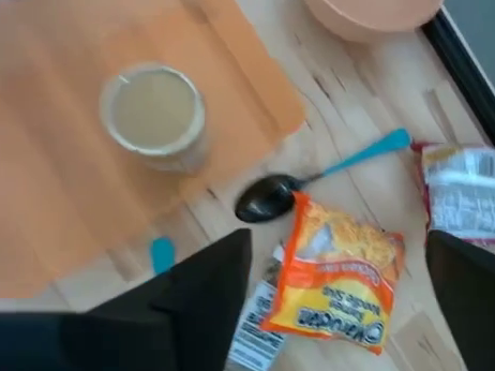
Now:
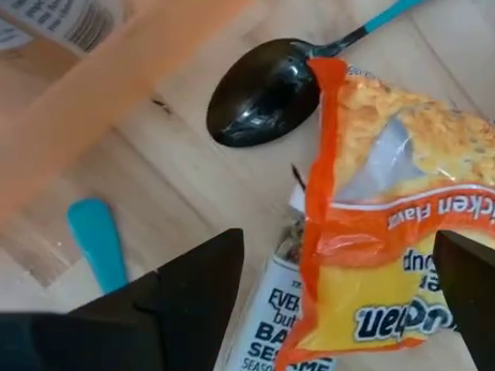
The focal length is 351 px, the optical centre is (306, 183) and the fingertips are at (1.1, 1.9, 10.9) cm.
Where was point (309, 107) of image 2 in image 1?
[288, 208]
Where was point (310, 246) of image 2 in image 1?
[282, 275]
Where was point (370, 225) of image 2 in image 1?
[310, 270]
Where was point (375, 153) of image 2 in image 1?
[316, 238]
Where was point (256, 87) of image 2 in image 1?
[263, 194]
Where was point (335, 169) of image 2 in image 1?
[298, 242]
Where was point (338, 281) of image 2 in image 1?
[292, 293]
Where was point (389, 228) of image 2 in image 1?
[318, 273]
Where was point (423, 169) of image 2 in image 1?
[337, 248]
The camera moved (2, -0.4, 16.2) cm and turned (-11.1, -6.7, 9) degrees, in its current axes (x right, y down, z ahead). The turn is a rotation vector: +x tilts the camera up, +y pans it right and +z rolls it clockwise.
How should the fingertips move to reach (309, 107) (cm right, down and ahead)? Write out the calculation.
Same point in image 1: (288, 208)
Lens distortion: small
Without the rotation = (288, 208) rotated by (11.1, 6.7, -9) degrees = (328, 139)
Disparity in y = 139 - 107 = 32 px
Pixels from centre = 139 - 183 = -44 px
Depth = (focal length * move down - pixels from centre * move ahead) / disparity = (351 * (-0.4) - (-44) * 16.2) / 32 = (-140.4 - (-712.8)) / 32 = 572.4 / 32 = 17.9 cm
Right of the camera = (x - centre x) * depth / focal length = (309 - 306) * 17.9 / 351 = 0.2 cm
Down from the camera = (y - centre y) * depth / focal length = (107 - 183) * 17.9 / 351 = -3.9 cm
Offset = (right, down, depth) - fingertips = (0.2, -3.9, 17.9) - (1.1, 1.9, 10.9) = (-0.9, -5.8, 7.0) cm
Between the fingers? no
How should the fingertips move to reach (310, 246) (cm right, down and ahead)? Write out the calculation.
Same point in image 1: (282, 275)
Lens distortion: small
Without the rotation = (282, 275) rotated by (11.1, 6.7, -9) degrees = (332, 205)
Disparity in y = 205 - 246 = -41 px
Pixels from centre = 205 - 183 = 22 px
Depth = (focal length * move down - pixels from centre * move ahead) / disparity = (351 * (-0.4) - 22 * 16.2) / (-41) = (-140.4 - 356.4) / (-41) = -496.8 / (-41) = 12.1 cm
Right of the camera = (x - centre x) * depth / focal length = (310 - 306) * 12.1 / 351 = 0.1 cm
Down from the camera = (y - centre y) * depth / focal length = (246 - 183) * 12.1 / 351 = 2.2 cm
Offset = (right, down, depth) - fingertips = (0.1, 2.2, 12.1) - (1.1, 1.9, 10.9) = (-1.0, 0.3, 1.2) cm
Between the fingers? maybe
